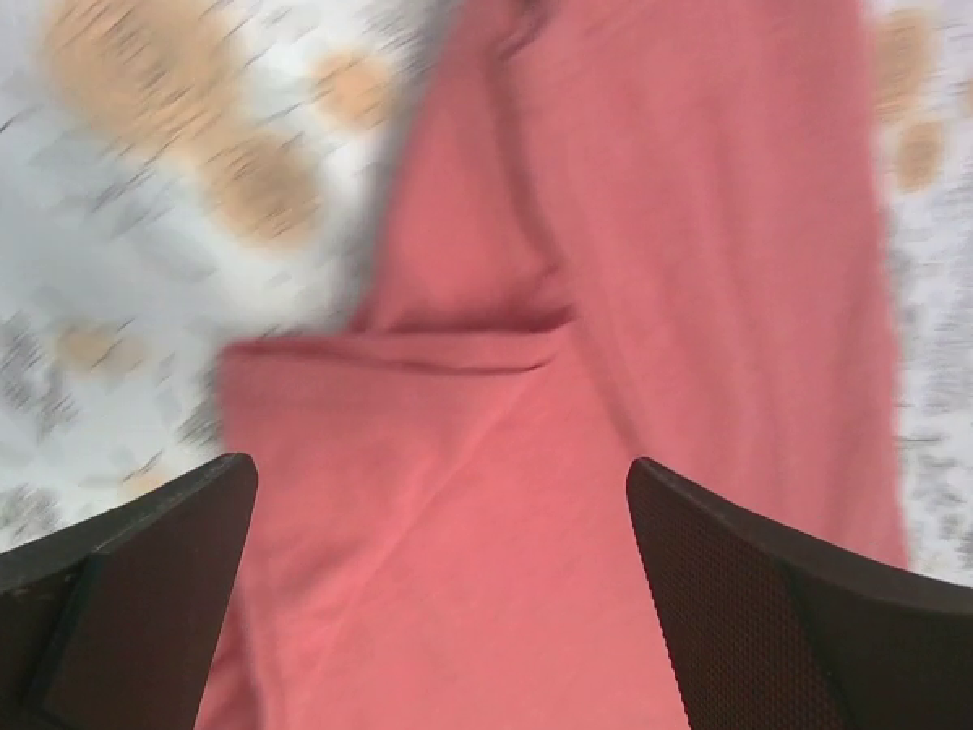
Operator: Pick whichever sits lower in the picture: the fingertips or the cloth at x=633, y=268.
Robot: The fingertips
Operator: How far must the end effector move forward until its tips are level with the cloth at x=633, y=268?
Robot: 103 mm
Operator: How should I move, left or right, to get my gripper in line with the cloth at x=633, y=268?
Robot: Right
